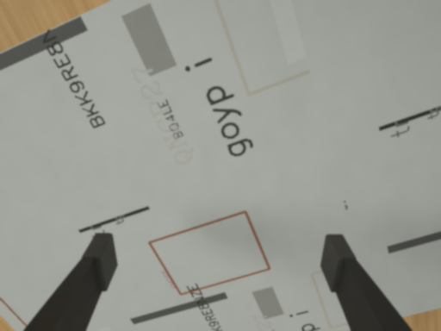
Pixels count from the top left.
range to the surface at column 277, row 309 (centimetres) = 18.4
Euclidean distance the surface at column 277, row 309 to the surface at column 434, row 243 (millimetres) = 93
